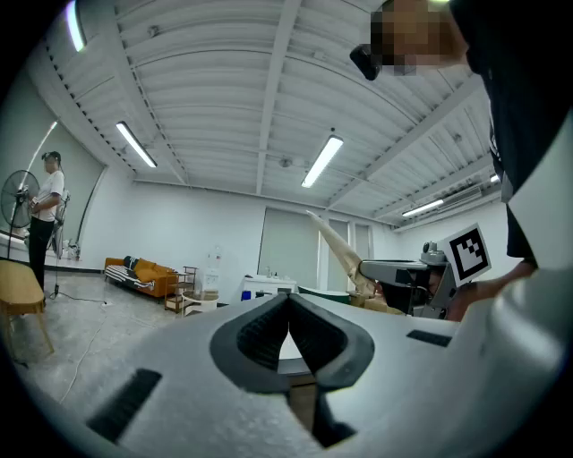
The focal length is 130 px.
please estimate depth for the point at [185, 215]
2.94m

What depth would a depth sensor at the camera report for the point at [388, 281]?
0.16m

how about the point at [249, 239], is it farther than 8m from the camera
no

